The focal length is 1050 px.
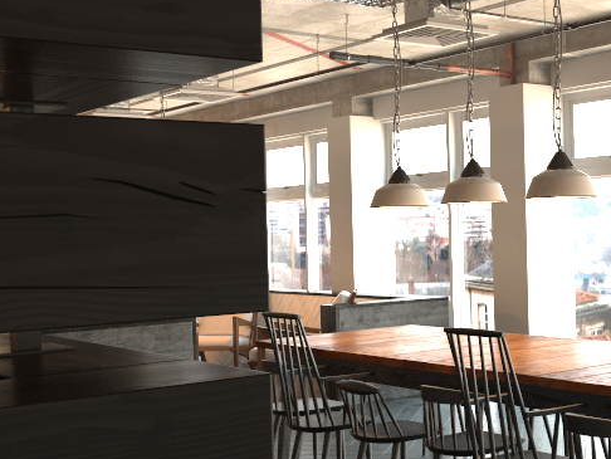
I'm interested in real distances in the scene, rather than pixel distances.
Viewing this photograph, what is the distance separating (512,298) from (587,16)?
8.27 feet

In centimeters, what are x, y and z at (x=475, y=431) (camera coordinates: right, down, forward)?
(70, 82, 419)

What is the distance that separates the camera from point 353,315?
8.67 meters

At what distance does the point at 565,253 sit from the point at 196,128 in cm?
796

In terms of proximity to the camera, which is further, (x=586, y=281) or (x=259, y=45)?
(x=586, y=281)

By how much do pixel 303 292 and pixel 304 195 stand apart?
2.33m

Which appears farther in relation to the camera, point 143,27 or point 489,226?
point 489,226

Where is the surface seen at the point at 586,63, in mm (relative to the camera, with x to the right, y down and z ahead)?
(2396, -1428, 8712)

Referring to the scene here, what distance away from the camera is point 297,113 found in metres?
12.9

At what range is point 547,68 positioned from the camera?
29.8ft

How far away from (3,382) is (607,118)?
7.77 m

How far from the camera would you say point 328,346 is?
5.87 meters

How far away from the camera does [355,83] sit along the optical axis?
1130 cm

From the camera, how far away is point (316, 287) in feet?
42.4

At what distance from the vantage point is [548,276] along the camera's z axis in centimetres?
900

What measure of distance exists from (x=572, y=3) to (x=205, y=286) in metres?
6.67

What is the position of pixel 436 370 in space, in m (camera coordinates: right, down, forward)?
(0.62, 0.66, 4.87)

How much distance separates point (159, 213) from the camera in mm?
1576

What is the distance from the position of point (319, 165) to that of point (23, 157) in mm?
11379

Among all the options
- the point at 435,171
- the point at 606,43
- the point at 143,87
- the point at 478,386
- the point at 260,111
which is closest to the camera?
the point at 143,87

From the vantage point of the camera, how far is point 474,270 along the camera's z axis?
33.9 ft

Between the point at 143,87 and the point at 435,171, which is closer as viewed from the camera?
the point at 143,87

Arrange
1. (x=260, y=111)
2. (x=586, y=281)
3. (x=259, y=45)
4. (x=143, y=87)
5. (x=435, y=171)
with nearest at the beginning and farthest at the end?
(x=259, y=45) < (x=143, y=87) < (x=586, y=281) < (x=435, y=171) < (x=260, y=111)
